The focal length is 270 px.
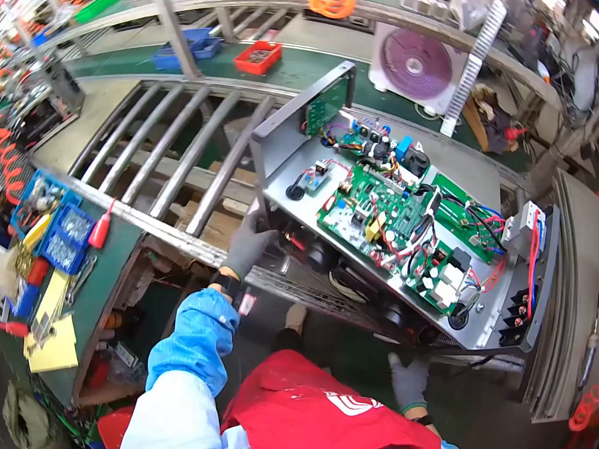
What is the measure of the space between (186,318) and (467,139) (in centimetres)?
105.7

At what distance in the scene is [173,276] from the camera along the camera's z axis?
43.48 inches

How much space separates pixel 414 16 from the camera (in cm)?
49.1

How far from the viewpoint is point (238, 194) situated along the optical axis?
1.009m

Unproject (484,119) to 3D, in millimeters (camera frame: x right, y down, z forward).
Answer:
(685, -368, 733)

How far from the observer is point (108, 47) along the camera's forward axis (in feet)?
4.277

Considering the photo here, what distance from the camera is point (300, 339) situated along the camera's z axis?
47.03 inches

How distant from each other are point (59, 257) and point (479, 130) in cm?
155.6

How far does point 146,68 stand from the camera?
106.8cm

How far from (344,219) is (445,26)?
59.7 cm

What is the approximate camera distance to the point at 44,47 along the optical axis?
89.3 centimetres

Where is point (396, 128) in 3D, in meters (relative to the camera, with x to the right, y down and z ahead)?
(0.334, -0.317, 0.814)

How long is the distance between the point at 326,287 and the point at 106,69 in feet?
5.999

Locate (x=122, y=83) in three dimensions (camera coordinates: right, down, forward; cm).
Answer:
(-87.6, -73.4, 99.3)

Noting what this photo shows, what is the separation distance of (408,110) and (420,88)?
0.102 m

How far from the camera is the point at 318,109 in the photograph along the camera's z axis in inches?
15.67

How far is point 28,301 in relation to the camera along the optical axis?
0.540 m
